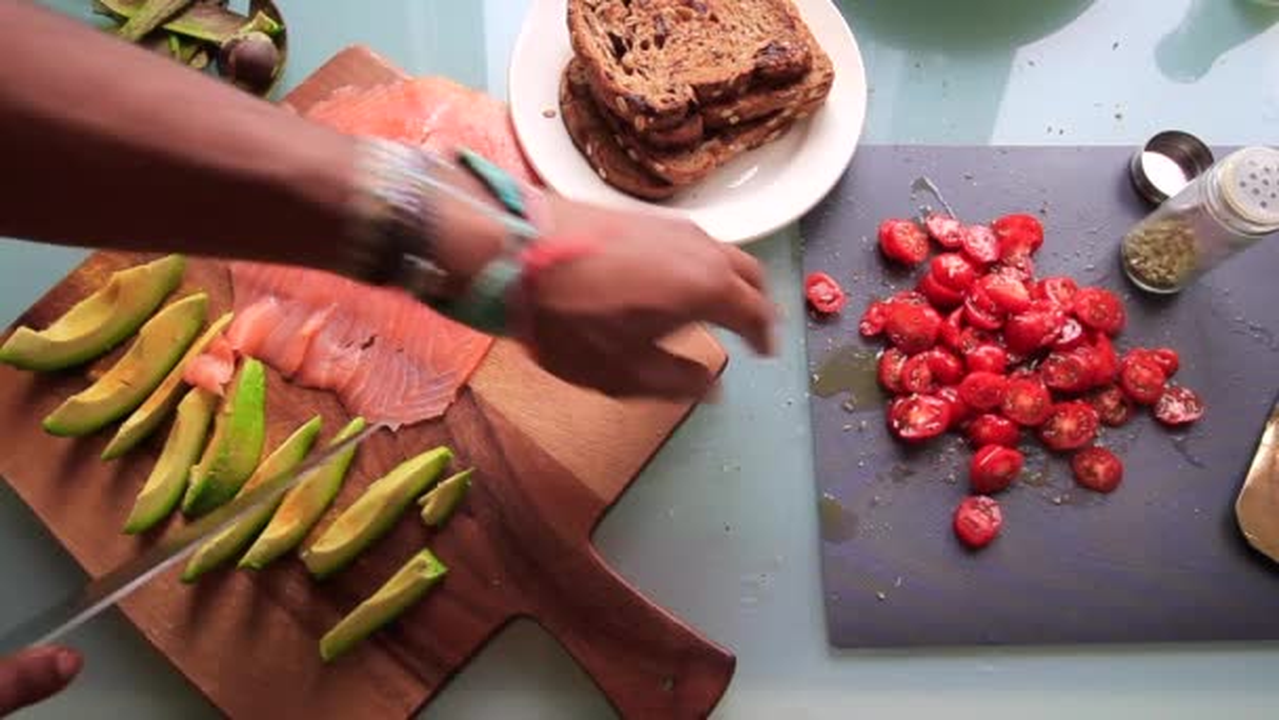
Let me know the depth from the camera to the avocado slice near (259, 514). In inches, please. Approximately 29.0in
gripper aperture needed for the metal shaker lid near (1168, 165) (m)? Approximately 0.046m
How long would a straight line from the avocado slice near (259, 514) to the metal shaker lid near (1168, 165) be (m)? Approximately 0.540m
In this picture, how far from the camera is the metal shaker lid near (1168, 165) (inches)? Approximately 34.4in
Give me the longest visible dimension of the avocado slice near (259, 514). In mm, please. Approximately 100mm
